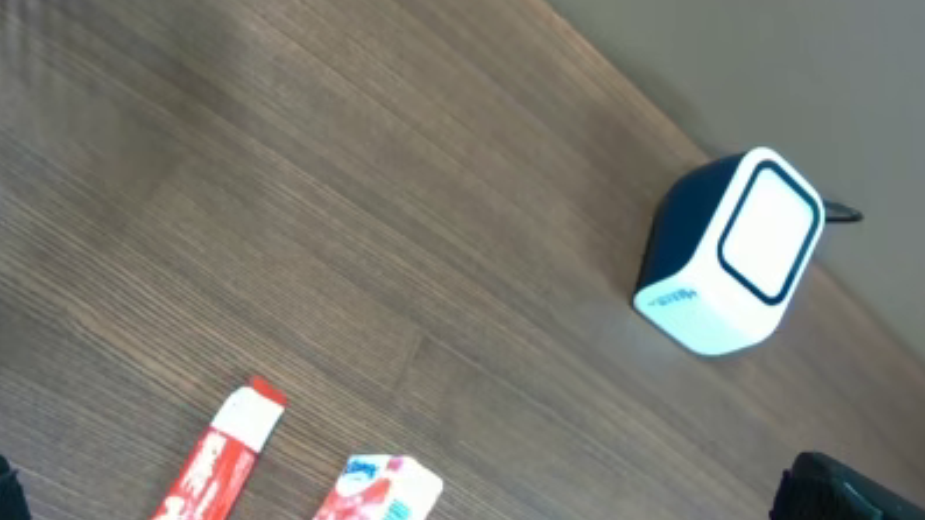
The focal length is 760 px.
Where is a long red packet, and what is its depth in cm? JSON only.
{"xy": [187, 518], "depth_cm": 32.9}
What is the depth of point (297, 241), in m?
0.402
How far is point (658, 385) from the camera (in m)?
0.518
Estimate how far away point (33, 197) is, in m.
0.339
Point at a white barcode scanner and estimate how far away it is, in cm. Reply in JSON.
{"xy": [742, 215], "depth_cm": 49.3}
